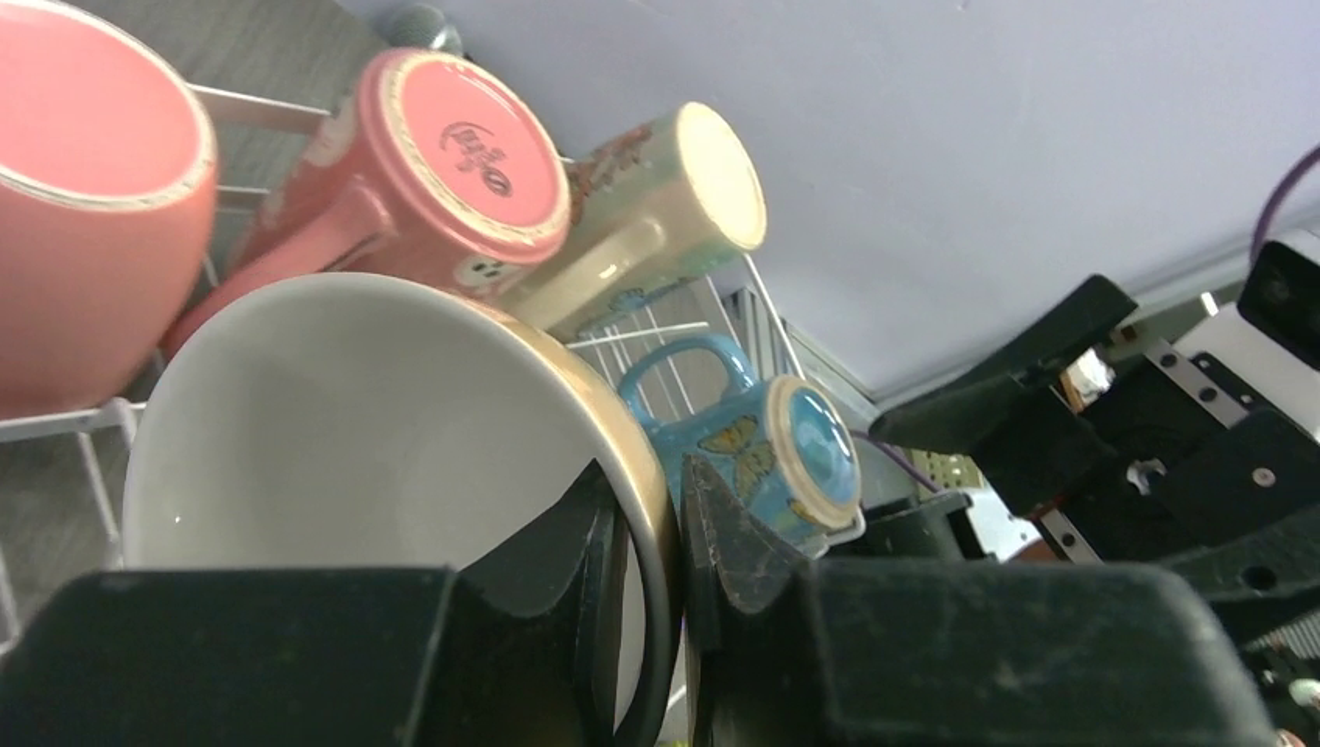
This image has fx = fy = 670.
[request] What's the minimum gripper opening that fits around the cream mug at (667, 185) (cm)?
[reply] ~7.4 cm.
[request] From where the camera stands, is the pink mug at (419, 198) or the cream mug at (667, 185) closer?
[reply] The pink mug.
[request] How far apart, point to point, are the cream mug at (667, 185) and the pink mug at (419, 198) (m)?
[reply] ~0.120 m.
